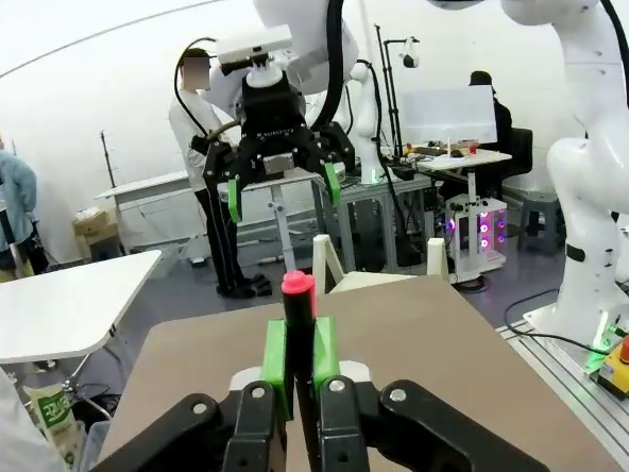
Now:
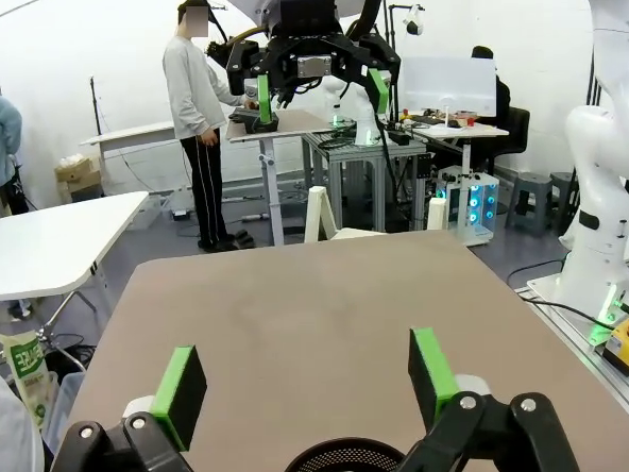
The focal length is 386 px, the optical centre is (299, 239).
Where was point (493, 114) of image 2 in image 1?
[494, 139]
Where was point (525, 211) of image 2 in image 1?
[536, 230]
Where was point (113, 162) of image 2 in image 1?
[129, 213]
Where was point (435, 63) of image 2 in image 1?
[432, 95]
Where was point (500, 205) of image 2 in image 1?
[512, 227]
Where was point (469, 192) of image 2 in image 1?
[478, 219]
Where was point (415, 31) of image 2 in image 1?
[412, 64]
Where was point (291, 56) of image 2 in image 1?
[258, 156]
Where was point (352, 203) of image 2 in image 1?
[364, 238]
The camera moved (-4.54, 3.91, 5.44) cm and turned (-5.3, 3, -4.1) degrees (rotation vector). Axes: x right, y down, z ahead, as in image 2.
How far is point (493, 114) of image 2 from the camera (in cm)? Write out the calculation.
Same point in image 1: (494, 139)
Lens distortion: too large to triangulate
Depth ≈ 212.3 cm
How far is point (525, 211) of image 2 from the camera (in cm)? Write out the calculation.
Same point in image 1: (536, 230)
Lens distortion: too large to triangulate
Depth ≈ 274.8 cm
